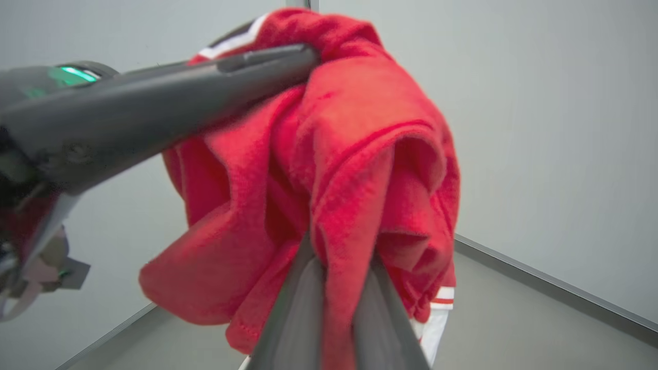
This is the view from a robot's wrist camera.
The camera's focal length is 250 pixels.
Camera-to-point at (173, 124) range?
7.9 cm
Give the 3D distance separating the point at (607, 281) and the point at (585, 19).
46.5 cm
Estimate the distance between the camera and the point at (484, 94).
45.3 cm
